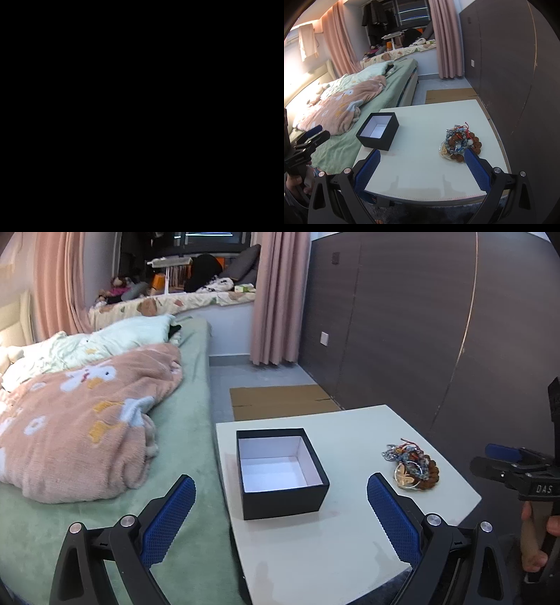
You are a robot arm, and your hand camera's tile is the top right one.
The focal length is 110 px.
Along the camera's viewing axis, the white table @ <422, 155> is 280 mm out.
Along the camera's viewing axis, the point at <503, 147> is 641 mm out.
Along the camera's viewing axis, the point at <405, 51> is 1551 mm out.
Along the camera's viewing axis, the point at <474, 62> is 1124 mm out.
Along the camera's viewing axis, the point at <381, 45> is 2182 mm out.
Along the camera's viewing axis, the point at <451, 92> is 1393 mm out.
